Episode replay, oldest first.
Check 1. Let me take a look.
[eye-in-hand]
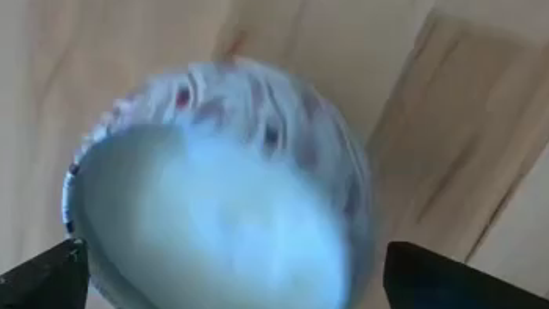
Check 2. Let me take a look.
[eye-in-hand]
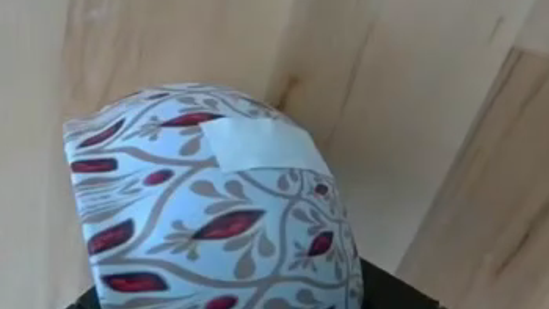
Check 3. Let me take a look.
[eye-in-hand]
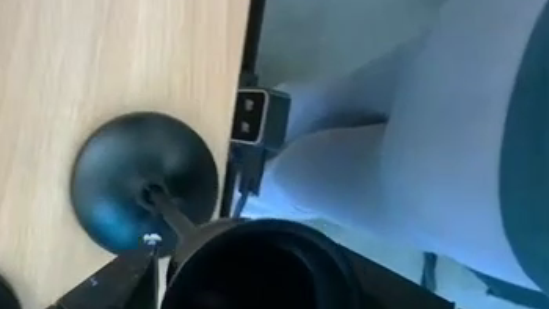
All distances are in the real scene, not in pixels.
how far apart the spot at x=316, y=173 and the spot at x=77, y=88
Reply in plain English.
Roughly 67.6 cm in a straight line.
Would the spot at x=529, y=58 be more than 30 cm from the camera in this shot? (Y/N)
Y
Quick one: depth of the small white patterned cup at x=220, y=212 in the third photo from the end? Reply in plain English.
Maybe 10.3 cm.
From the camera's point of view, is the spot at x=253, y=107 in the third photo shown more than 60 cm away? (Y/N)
N
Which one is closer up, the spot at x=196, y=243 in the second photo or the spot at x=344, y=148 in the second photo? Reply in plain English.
The spot at x=196, y=243 in the second photo is in front.
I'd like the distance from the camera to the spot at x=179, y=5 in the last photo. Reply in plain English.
Depth: 25.0 cm.
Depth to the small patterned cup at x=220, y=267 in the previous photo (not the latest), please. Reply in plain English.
Close to 6.6 cm.
